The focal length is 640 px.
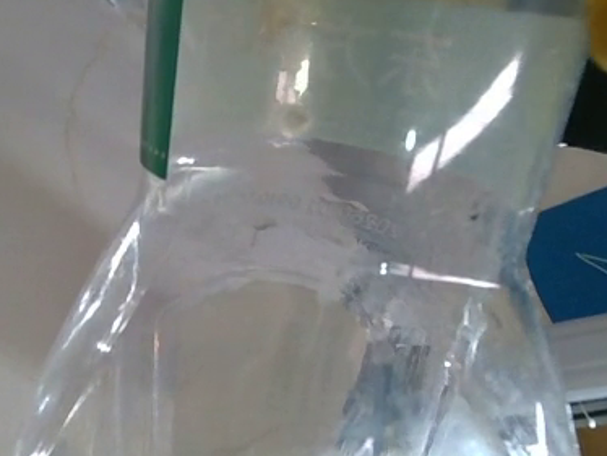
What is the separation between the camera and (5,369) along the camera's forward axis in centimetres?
38.2

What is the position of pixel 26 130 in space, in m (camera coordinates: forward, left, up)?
(0.460, 0.202, 0.071)

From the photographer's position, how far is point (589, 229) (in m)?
0.694

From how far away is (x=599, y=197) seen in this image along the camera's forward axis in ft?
2.229

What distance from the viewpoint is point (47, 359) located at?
405 millimetres

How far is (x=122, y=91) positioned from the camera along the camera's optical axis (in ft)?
1.798

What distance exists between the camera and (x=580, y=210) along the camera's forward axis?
27.38 inches

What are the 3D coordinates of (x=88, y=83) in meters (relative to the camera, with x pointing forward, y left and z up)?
(0.521, 0.176, 0.117)

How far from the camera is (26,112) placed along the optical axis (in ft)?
1.526

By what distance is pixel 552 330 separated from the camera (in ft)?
1.483

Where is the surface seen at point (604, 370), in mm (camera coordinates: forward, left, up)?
(417, -194, -92)

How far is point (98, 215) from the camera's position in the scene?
18.94 inches
